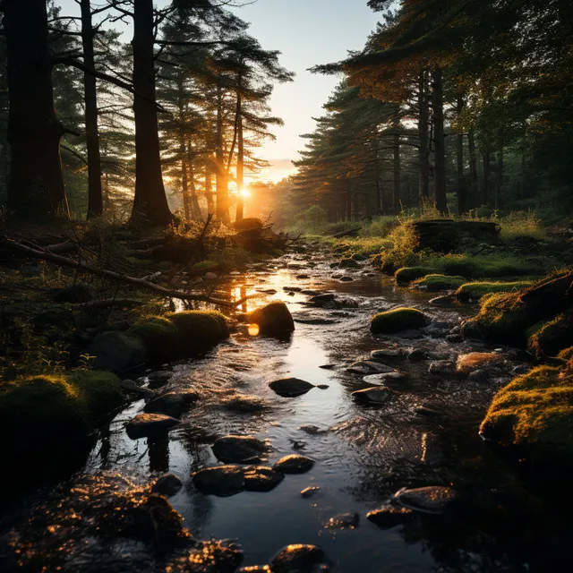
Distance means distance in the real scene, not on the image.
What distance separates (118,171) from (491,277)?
30378 millimetres

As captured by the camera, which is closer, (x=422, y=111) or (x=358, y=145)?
(x=422, y=111)

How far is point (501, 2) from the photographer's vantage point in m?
9.62

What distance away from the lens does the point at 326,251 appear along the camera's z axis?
22188 millimetres

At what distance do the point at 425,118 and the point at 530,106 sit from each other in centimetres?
729

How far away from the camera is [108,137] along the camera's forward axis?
107 ft

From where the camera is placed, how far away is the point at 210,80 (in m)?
13.1

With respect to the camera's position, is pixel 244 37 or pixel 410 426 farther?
pixel 244 37

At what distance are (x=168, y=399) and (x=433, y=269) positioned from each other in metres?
8.65

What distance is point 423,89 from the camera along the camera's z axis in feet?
74.4

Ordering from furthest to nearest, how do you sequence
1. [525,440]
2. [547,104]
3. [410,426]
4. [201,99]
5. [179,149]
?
[179,149] → [201,99] → [547,104] → [410,426] → [525,440]

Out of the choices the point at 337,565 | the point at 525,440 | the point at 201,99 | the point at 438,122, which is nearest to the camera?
the point at 337,565

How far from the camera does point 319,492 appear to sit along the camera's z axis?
2297 millimetres

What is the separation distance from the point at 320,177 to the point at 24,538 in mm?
49494

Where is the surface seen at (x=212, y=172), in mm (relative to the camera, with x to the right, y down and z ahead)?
(-5776, -8927, 31062)

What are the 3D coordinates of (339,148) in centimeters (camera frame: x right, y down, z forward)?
(425, -1103, 3169)

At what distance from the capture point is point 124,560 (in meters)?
1.83

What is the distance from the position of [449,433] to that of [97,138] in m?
15.0

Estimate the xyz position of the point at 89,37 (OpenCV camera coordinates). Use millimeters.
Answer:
(-6888, -8739, 13922)

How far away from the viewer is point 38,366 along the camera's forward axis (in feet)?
10.7

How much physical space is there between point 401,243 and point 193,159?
66.4 feet

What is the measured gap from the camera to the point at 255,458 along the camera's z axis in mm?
2639

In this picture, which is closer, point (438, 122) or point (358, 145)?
point (438, 122)
